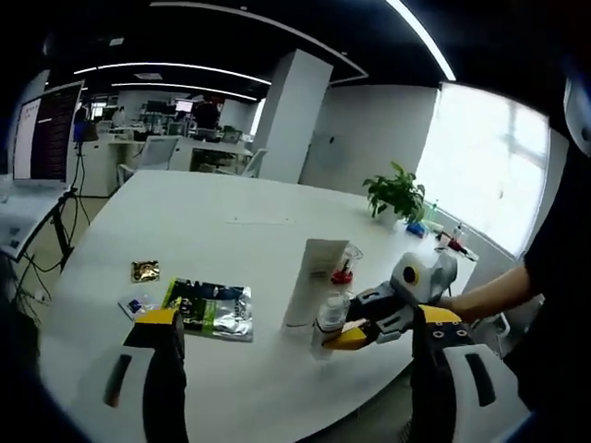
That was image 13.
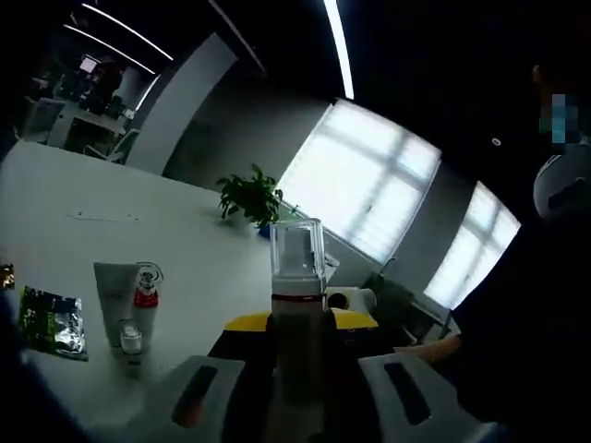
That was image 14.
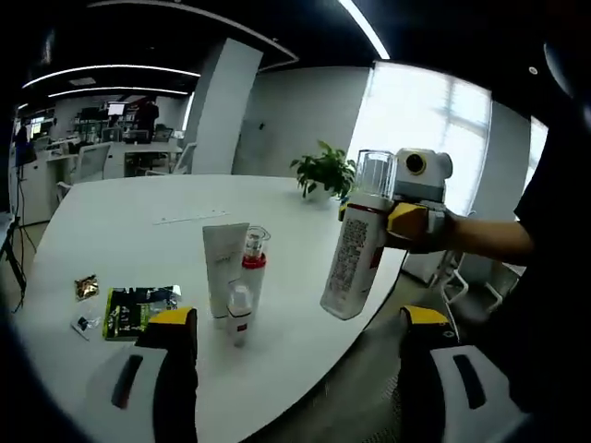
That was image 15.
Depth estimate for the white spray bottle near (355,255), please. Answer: Approximately 12.4 cm
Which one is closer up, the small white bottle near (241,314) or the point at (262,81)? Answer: The small white bottle near (241,314)
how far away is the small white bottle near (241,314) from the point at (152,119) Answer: Approximately 447.9 cm
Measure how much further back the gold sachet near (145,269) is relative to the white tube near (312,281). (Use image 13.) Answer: Approximately 5.5 cm
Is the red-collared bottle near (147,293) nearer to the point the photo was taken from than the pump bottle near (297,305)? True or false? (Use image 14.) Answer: False
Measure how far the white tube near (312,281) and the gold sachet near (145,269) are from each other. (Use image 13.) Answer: Approximately 33.4 cm
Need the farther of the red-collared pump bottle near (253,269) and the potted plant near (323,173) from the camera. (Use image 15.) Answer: The potted plant
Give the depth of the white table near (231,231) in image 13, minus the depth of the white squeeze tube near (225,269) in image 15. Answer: 31.5 cm
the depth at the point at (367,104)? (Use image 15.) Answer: Approximately 225.8 cm
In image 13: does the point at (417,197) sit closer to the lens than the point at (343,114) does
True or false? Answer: True
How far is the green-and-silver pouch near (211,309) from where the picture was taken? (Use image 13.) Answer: Approximately 28.3 cm
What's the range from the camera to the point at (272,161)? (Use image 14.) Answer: Approximately 270.8 cm
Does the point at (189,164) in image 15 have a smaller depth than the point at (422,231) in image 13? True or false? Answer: False
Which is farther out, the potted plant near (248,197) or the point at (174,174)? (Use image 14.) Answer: The point at (174,174)
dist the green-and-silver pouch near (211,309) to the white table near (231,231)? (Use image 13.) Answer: Approximately 29.2 cm
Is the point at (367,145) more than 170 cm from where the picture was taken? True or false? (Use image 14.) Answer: True
